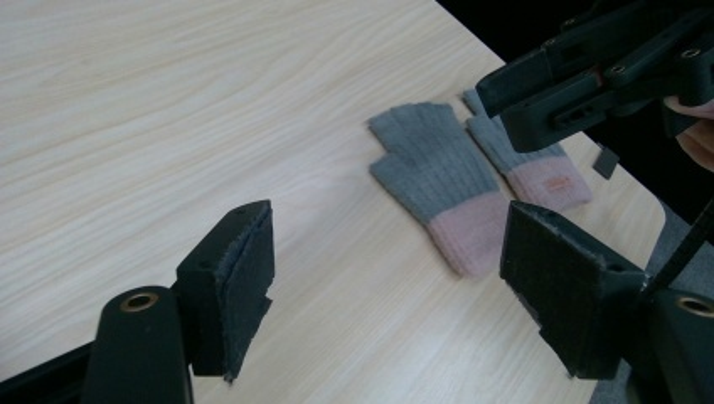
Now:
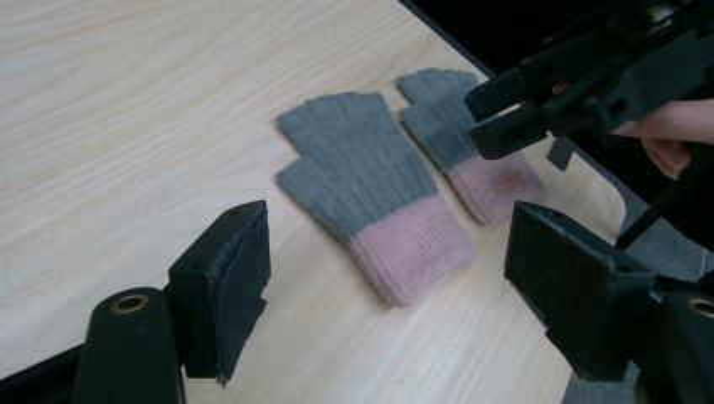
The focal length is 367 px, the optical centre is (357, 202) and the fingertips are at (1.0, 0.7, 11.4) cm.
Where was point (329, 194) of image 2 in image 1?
[412, 184]
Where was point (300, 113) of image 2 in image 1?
[386, 118]
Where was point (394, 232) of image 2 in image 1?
[465, 217]
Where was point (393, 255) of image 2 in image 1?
[464, 235]
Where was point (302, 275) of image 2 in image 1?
[390, 247]
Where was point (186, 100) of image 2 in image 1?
[298, 102]
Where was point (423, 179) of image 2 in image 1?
[486, 177]
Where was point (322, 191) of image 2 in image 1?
[406, 181]
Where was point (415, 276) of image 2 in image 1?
[482, 253]
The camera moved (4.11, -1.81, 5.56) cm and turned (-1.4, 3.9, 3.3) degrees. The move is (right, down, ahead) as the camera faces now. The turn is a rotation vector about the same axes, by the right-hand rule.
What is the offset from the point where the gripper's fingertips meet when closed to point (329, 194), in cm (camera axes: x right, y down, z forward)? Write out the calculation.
In image 1: (412, 184)
Lens distortion: small
Without the rotation = (412, 184) rotated by (1.4, -3.9, -3.3) degrees = (385, 173)
Disparity in x = 385 − 329 = 56 px
Pixels from centre = 385 − 357 = 28 px
Depth = (focal length × move right − pixels from centre × move ahead) ÷ disparity = (367 × 4.11 − 28 × 5.56) ÷ 56 = (1508.37 − 155.68) ÷ 56 = 1352.69 ÷ 56 = 24.2 cm
Right of the camera = (x − centre x) × depth ÷ focal length = (329 − 357) × 24.2 ÷ 367 = -1.8 cm
Down from the camera = (y − centre y) × depth ÷ focal length = (194 − 202) × 24.2 ÷ 367 = -0.5 cm
Offset = (right, down, depth) − fingertips = (-1.8, -0.5, 24.2) − (1.0, 0.7, 11.4) = (-2.8, -1.2, 12.8) cm
If I closed now, would that point be between the fingertips? no
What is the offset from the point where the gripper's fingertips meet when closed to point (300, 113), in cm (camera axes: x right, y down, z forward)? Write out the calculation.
In image 1: (386, 118)
Lens distortion: small
Without the rotation = (386, 118) rotated by (1.4, -3.9, -3.3) degrees = (356, 108)
Disparity in x = 356 − 300 = 56 px
Pixels from centre = 356 − 357 = -1 px
Depth = (focal length × move right − pixels from centre × move ahead) ÷ disparity = (367 × 4.11 − (-1) × 5.56) ÷ 56 = (1508.37 − (-5.56)) ÷ 56 = 1513.93 ÷ 56 = 27.0 cm
Right of the camera = (x − centre x) × depth ÷ focal length = (300 − 357) × 27.0 ÷ 367 = -4.2 cm
Down from the camera = (y − centre y) × depth ÷ focal length = (113 − 202) × 27.0 ÷ 367 = -6.5 cm
Offset = (right, down, depth) − fingertips = (-4.2, -6.5, 27.0) − (1.0, 0.7, 11.4) = (-5.2, -7.2, 15.6) cm
If I closed now, would that point be between the fingertips? no
